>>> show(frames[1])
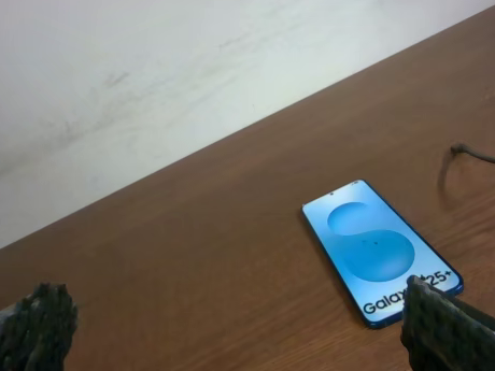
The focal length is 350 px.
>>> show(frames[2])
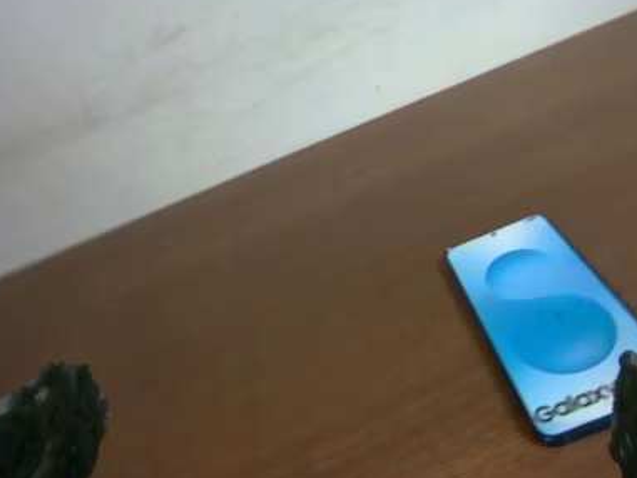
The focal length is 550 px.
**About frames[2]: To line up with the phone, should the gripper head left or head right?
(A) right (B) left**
A

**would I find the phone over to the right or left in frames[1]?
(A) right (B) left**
A

